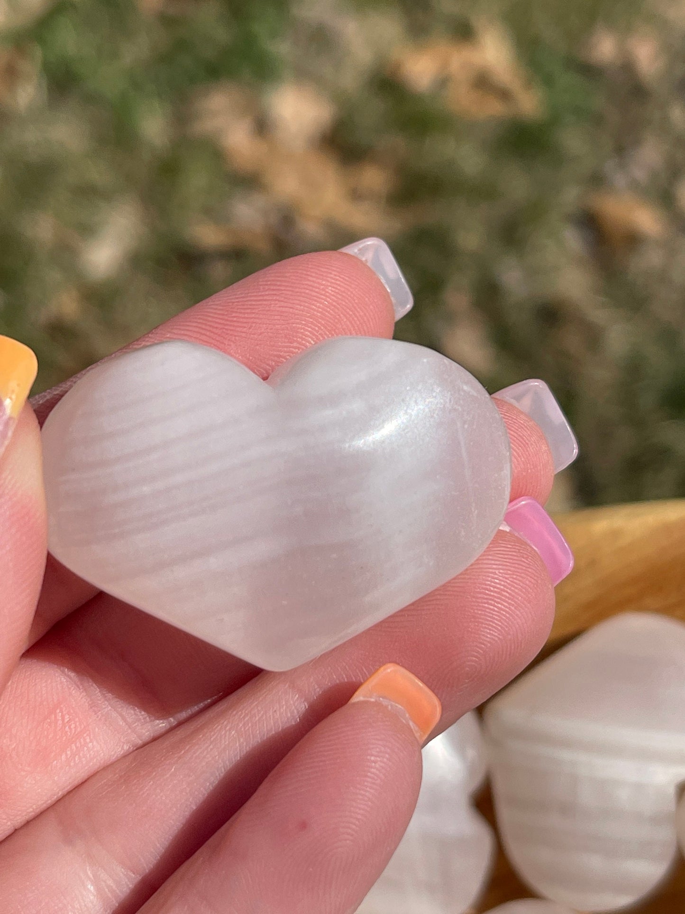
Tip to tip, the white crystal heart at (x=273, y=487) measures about 0.051 m.
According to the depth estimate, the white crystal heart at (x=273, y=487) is 0.154 m from the camera.
